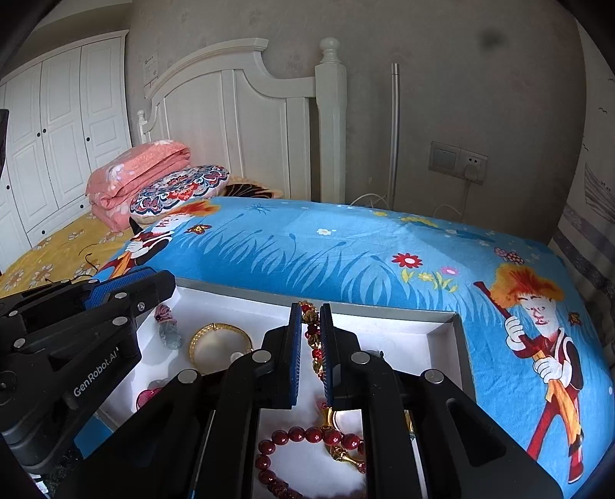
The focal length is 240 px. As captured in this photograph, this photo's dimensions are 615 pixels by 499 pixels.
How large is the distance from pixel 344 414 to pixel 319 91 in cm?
73.3

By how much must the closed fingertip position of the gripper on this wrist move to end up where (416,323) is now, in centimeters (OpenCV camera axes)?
(9.2, 2.4, 5.7)

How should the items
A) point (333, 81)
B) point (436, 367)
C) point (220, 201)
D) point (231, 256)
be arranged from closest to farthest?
1. point (436, 367)
2. point (231, 256)
3. point (220, 201)
4. point (333, 81)

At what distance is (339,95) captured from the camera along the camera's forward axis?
1.863ft

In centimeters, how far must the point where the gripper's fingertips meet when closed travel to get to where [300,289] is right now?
12.8

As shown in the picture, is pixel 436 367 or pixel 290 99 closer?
pixel 436 367

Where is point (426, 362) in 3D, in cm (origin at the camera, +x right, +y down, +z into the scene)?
(9.9, 9.2, 16.7)

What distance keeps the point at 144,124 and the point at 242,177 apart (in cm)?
109.3

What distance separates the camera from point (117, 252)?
0.333 metres

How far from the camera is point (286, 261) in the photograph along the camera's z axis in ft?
0.976

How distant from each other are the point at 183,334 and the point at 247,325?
0.068m

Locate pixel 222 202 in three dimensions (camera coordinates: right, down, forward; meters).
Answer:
(-0.174, -0.103, 0.448)

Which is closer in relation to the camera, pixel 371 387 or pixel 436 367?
pixel 371 387

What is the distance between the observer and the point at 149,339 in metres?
0.191

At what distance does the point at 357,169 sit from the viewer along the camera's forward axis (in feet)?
2.374

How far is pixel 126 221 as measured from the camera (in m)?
0.786

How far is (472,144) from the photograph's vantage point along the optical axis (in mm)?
490

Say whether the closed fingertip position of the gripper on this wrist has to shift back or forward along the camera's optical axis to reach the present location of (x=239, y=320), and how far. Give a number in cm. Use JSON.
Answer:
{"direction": "forward", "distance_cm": 8.3}

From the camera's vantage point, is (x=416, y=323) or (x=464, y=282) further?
(x=464, y=282)

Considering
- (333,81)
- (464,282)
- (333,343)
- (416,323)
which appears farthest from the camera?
(333,81)

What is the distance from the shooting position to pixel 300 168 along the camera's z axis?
78.3 centimetres

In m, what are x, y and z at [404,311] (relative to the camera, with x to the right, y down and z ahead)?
(0.080, 0.049, 0.184)

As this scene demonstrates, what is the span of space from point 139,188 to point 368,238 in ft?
3.354

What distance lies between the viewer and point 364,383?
0.064 metres

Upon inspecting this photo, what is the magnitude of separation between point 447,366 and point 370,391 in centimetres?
15.3

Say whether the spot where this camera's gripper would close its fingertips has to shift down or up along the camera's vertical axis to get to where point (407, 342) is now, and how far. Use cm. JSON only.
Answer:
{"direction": "down", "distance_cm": 4.2}

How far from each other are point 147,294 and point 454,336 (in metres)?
0.226
